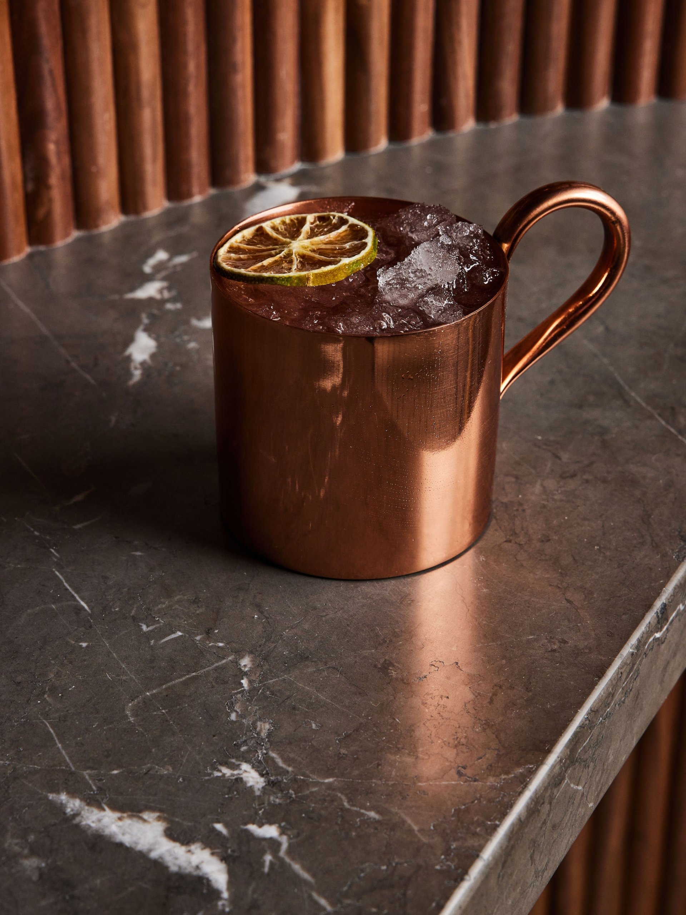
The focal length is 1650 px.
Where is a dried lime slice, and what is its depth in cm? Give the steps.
Position in the image: (298, 250)
Endpoints: (214, 259), (375, 241)
Apparent size = sqrt((375 - 214)^2 + (259 - 241)^2) = 162 px
Real size ≈ 4.6 cm
Depth = focal length * real size / apparent size = 1650 * 4.6 / 162 = 46.9 cm
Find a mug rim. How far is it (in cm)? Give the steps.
Position in the image: (347, 199)
Endpoints: (218, 241), (506, 285)
Apparent size = sqrt((506 - 218)^2 + (285 - 241)^2) = 291 px
Real size ≈ 8.7 cm
Depth = focal length * real size / apparent size = 1650 * 8.7 / 291 = 49.3 cm
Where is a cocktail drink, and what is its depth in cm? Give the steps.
Position in the image: (371, 373)
Endpoints: (265, 556), (551, 187)
Apparent size = sqrt((551 - 265)^2 + (556 - 187)^2) = 467 px
Real size ≈ 13.1 cm
Depth = focal length * real size / apparent size = 1650 * 13.1 / 467 = 46.3 cm
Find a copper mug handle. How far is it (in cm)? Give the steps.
Position in the image: (588, 287)
Endpoints: (500, 395), (586, 185)
Apparent size = sqrt((586 - 500)^2 + (395 - 185)^2) = 227 px
Real size ≈ 6.8 cm
Depth = focal length * real size / apparent size = 1650 * 6.8 / 227 = 49.4 cm
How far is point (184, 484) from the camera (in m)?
0.526
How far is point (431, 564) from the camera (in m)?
0.487
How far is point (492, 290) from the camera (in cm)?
45.7
